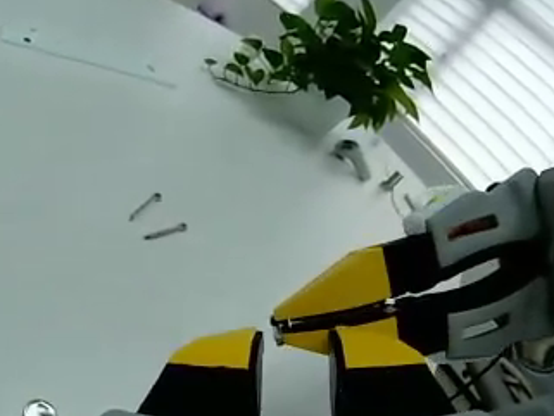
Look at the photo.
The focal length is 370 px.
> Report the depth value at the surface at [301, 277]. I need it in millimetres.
~404 mm
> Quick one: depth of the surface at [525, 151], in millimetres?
~1934 mm
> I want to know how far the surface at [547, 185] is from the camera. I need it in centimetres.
~12.6 cm
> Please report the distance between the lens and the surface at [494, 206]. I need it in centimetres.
~13.7 cm
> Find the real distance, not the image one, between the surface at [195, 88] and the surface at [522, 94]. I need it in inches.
~88.2 in
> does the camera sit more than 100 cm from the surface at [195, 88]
Nope
